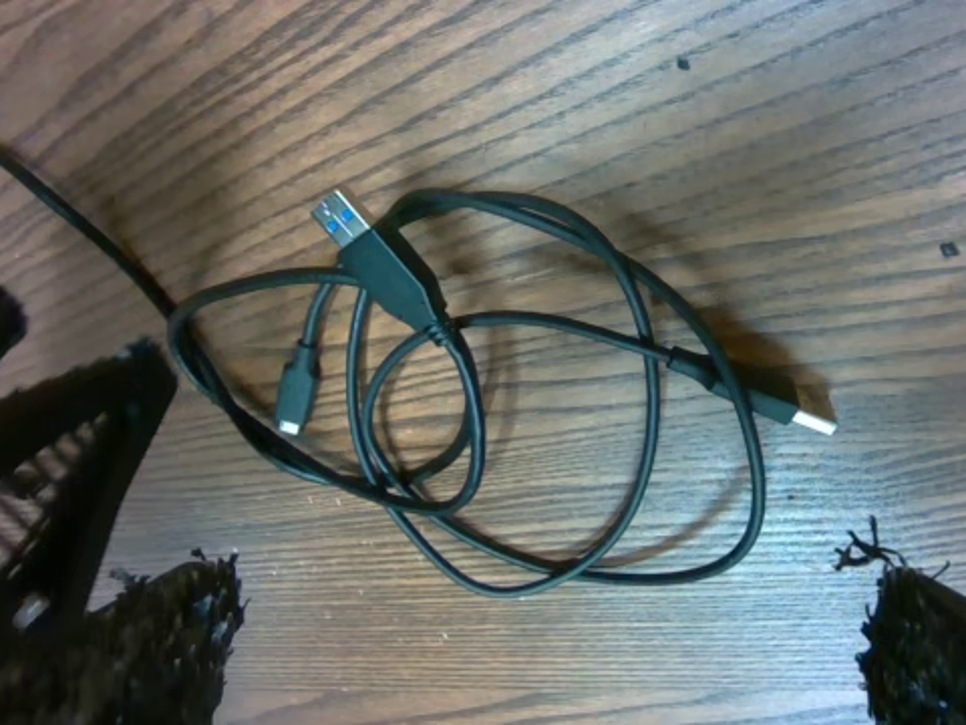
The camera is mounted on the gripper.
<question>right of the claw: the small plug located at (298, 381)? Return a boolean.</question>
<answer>False</answer>
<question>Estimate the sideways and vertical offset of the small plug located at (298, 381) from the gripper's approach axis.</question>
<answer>Left by 9.3 centimeters, down by 3.1 centimeters</answer>
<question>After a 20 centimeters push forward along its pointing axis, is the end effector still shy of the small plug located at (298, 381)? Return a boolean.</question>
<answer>False</answer>
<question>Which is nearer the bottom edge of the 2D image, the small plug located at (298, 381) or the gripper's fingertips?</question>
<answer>The gripper's fingertips</answer>
